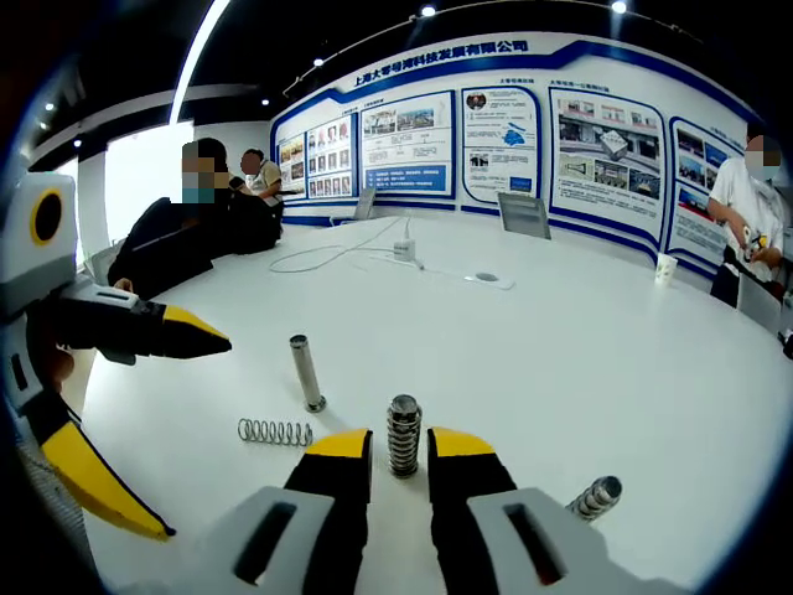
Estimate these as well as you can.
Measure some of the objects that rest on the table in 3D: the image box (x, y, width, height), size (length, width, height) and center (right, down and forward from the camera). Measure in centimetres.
- metal spring: [387, 394, 36, 83]; [1.5, 1.0, 5.9]; [0.3, 7.3, 11.5] cm

